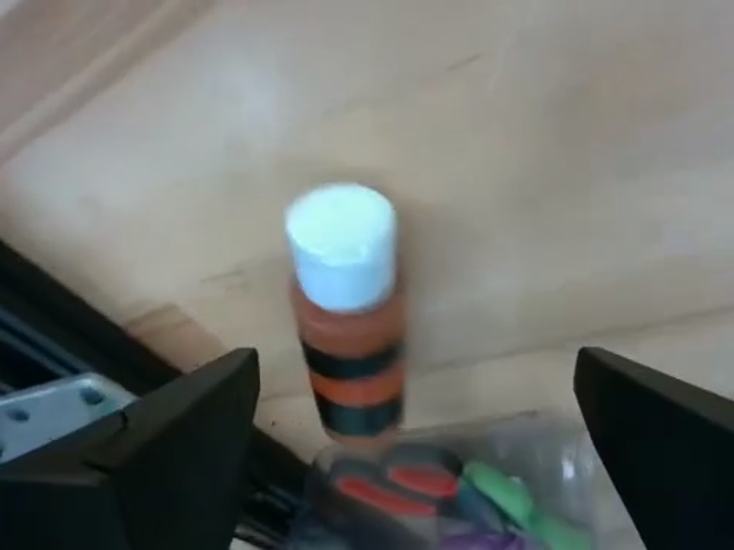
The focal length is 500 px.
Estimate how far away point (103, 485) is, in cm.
5.5
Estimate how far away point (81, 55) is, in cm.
11.9
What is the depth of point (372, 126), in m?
0.123
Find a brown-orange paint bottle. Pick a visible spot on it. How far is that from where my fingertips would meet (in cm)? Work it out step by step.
Where the fingertips would meet: at (420, 366), depth ≈ 11.0 cm
Brown-orange paint bottle: at (341, 219), depth ≈ 12.7 cm
Forward = object depth − fingertip depth = 12.7 − 11.0 = 1.7 cm
Right of the fingertips ≈ -1.8 cm
Down from the fingertips ≈ -3.5 cm
Distance = √(forward² + right² + down²) = √(1.7² + (-1.8)² + (-3.5)²) = 4.3 cm
